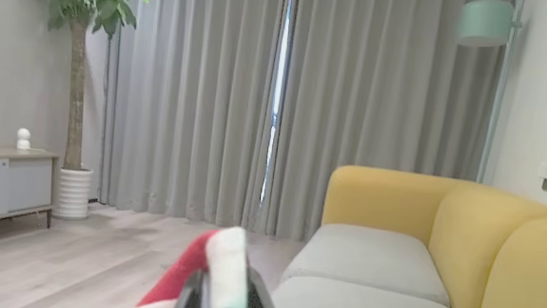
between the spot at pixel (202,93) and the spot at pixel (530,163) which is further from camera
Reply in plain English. For the spot at pixel (202,93) versus the spot at pixel (530,163), the deeper object is the spot at pixel (202,93).
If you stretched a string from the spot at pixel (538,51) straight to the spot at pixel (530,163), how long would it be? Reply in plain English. In the real scene, the spot at pixel (538,51) and the spot at pixel (530,163) are separated by 0.63 m, point to point.
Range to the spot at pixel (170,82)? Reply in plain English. The z-distance from the camera to the spot at pixel (170,82) is 3.86 m.
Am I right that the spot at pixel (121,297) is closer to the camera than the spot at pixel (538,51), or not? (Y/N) Y
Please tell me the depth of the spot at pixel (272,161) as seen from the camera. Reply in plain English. Seen from the camera, the spot at pixel (272,161) lies at a depth of 3.70 m.
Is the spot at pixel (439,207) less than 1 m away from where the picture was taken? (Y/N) N
